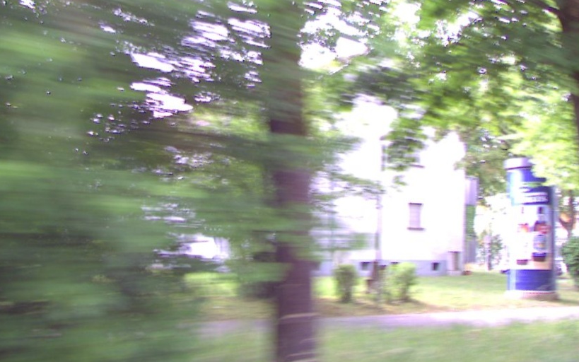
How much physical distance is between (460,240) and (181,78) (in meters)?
29.9

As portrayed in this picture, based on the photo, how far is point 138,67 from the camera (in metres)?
3.57

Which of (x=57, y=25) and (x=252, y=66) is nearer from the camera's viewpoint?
(x=57, y=25)

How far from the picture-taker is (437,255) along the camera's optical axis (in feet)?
103

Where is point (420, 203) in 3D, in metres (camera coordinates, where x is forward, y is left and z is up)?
(30.90, -5.66, -0.98)

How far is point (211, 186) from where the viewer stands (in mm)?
4236

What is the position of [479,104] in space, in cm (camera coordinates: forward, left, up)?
(1109, -289, 109)

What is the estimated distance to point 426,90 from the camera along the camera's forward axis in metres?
9.71

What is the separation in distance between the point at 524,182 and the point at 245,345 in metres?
16.1

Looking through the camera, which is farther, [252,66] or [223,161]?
[223,161]

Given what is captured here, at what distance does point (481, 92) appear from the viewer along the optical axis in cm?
1318

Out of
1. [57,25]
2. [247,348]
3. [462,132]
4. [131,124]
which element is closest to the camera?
[57,25]

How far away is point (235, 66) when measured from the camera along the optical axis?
3.45m

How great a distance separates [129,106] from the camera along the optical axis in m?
4.09

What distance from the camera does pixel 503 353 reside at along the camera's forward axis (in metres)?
8.48

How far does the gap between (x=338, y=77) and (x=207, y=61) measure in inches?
40.5

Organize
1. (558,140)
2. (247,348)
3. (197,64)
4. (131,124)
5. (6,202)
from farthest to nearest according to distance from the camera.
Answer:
1. (558,140)
2. (247,348)
3. (131,124)
4. (197,64)
5. (6,202)

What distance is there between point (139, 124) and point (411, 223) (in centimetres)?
2666

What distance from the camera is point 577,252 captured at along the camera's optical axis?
25496 millimetres

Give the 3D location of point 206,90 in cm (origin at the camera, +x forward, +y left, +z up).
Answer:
(424, 50, 52)

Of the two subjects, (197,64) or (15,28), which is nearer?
(15,28)

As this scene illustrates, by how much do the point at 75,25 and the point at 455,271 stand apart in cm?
3034

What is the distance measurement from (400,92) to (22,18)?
311 inches
